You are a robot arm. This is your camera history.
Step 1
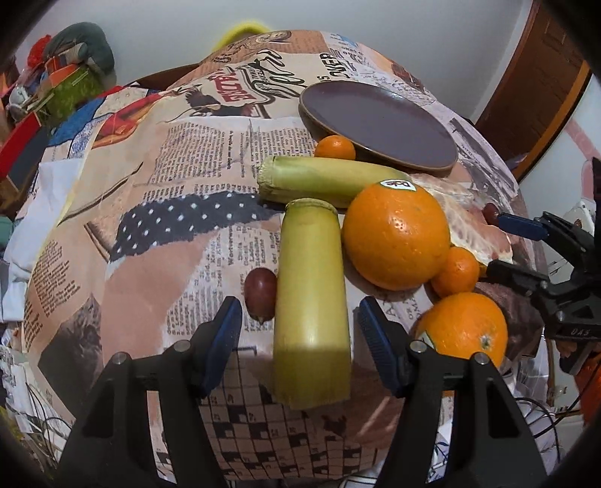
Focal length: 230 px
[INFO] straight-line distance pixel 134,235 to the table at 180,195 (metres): 0.043
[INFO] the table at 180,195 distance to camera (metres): 0.144
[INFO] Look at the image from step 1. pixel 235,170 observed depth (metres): 0.167
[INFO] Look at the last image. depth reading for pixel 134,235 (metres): 0.126
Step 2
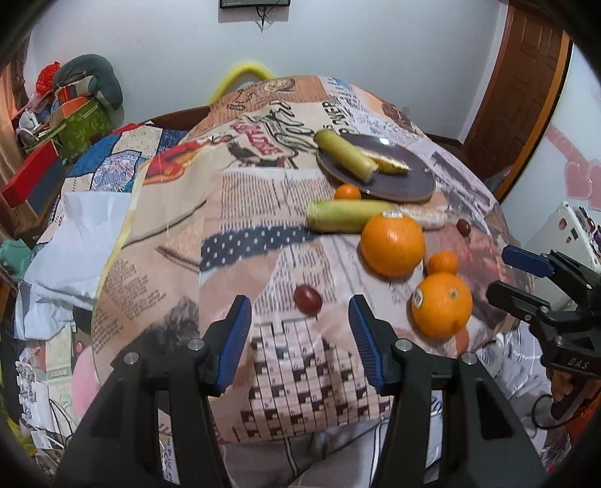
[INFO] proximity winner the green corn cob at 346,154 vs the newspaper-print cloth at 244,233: newspaper-print cloth
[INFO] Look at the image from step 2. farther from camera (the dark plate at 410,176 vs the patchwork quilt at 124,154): patchwork quilt
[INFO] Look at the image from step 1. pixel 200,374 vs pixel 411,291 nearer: pixel 200,374
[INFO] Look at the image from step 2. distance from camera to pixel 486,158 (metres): 1.569
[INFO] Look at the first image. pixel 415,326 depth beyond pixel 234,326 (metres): 0.025
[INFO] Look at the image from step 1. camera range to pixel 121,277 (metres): 0.113
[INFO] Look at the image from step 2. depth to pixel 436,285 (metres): 0.175
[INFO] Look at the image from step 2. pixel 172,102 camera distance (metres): 1.136
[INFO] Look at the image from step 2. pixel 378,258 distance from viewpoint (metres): 0.202
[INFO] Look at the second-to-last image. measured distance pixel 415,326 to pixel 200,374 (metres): 0.122
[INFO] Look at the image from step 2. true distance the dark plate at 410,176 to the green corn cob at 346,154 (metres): 0.121
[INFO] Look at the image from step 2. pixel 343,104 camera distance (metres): 0.560
